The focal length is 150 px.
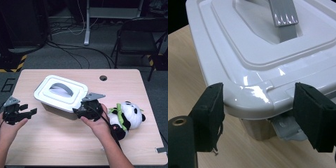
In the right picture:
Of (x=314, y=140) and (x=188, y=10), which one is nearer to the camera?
(x=314, y=140)

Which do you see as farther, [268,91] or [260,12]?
[260,12]

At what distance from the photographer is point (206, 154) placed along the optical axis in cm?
21.3

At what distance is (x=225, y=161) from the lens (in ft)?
0.675

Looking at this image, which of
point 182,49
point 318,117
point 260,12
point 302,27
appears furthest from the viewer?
point 182,49

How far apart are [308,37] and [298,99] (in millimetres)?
87

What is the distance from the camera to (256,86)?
0.115 meters

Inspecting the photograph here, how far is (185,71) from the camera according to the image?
1.051 feet

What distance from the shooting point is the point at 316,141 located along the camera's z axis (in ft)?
0.238

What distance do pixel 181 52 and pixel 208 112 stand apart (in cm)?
34.7

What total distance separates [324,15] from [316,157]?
17.8 cm

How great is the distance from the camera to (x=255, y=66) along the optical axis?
13.1 centimetres

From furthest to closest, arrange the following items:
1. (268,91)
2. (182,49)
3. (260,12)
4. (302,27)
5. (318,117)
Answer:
(182,49) → (260,12) → (302,27) → (268,91) → (318,117)

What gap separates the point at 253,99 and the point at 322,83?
5.4 cm

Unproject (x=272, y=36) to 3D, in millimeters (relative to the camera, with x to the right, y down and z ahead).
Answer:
(20, -48, 156)

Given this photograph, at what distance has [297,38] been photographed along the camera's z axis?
0.150 metres

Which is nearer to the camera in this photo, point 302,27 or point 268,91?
point 268,91

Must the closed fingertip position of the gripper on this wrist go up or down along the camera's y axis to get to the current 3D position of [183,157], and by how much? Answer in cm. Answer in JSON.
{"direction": "down", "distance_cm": 1.7}

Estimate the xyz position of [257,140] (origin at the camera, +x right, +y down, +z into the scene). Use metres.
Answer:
(0.008, 0.082, 0.220)

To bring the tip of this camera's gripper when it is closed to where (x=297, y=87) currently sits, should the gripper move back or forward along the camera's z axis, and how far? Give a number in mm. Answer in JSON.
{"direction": "back", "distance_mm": 25}

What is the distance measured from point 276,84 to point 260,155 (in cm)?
13.3

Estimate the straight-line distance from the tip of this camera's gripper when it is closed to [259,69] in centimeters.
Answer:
2.6

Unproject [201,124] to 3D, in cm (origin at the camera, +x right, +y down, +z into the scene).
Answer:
(-2.3, 1.8, 6.8)

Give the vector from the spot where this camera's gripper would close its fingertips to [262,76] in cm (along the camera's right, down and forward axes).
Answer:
(0.4, -1.2, 1.4)

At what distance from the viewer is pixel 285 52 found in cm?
13.9

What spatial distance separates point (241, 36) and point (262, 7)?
0.213ft

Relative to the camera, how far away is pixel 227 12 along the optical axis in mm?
191
